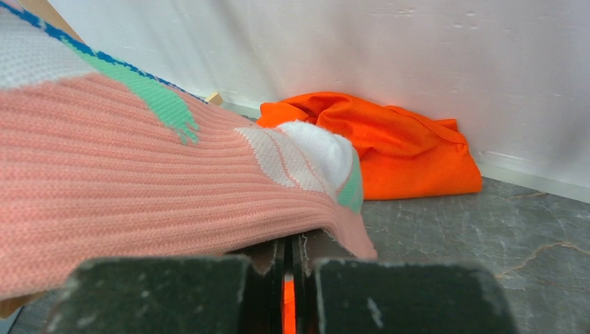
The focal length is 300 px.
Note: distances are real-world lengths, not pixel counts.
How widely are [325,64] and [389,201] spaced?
19.8cm

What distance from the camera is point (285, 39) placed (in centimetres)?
39.9

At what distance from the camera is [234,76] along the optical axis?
1.695ft

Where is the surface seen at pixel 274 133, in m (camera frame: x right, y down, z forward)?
(-0.008, -0.014, 0.123)

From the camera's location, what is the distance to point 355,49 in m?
0.358

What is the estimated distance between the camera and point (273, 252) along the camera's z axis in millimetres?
79

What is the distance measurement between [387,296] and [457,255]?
0.355 meters

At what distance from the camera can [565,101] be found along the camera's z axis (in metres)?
0.289

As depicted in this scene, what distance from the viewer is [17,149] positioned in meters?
0.064

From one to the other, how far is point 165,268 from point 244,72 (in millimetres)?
496

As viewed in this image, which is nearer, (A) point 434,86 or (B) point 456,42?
(B) point 456,42

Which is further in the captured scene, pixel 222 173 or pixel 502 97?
pixel 502 97

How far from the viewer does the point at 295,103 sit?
0.449m

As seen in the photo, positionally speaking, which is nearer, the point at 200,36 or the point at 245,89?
the point at 200,36

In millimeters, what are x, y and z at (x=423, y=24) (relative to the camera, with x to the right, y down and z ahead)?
(130, -144, 298)

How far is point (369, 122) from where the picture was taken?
15.77 inches

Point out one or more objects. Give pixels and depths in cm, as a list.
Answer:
- orange garment [403, 154]: 38.7 cm
- pink sock [139, 181]: 7.8 cm

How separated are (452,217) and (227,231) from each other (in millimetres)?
344
